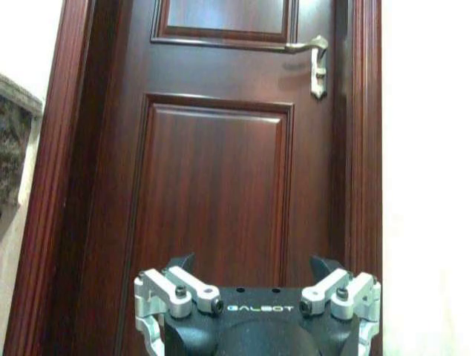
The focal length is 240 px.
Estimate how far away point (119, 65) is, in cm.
74.7
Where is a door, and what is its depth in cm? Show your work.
Pixel: (215, 185)
Edges: (95, 175), (331, 179)
Apparent size = sqrt((331 - 95)^2 + (179 - 175)^2) = 236 px
True size: about 67.5 cm
Depth = focal length * true size / apparent size = 240 * 67.5 / 236 = 68.6 cm
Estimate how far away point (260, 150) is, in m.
0.699
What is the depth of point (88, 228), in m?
0.682
